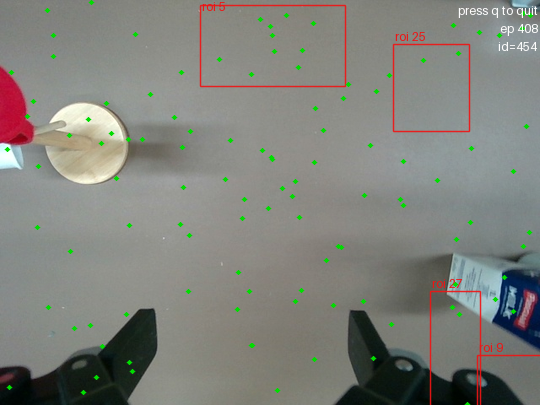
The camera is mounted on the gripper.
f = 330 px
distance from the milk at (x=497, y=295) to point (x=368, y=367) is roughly 41.6 centimeters
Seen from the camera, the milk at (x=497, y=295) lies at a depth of 43.3 centimeters.
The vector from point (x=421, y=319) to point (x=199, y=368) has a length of 38.7 centimeters.
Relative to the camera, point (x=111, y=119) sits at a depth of 49.9 centimeters.
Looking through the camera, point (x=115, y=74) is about 50.4 centimeters away.
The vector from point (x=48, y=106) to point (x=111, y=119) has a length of 10.7 centimeters.
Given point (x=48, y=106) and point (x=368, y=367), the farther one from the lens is point (x=48, y=106).
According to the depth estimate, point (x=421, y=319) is 55.2 centimeters from the camera.
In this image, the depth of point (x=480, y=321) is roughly 55.4 centimeters.
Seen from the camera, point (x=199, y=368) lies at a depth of 55.6 centimeters.
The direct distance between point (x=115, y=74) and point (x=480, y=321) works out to 72.4 centimeters.
